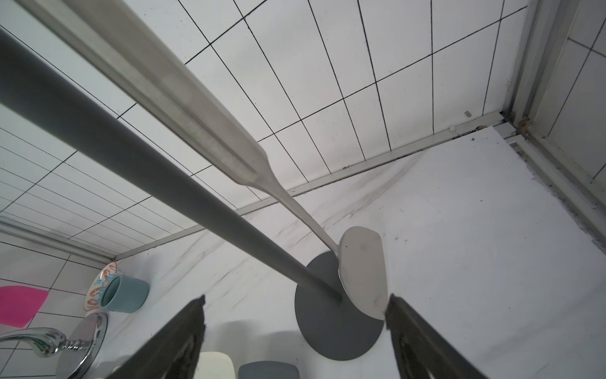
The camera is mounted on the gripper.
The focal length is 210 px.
In this image, the depth of the spot at pixel (433, 193) is roughly 33.1 cm.
In this image, the depth of the rack pole at (131, 154) is roughly 9.3 cm.
In this image, the depth of the spot at pixel (320, 284) is roughly 25.1 cm.
In this image, the depth of the spot at pixel (475, 302) is roughly 24.7 cm.
In this image, the depth of the spot at pixel (450, 20) is roughly 26.7 cm.
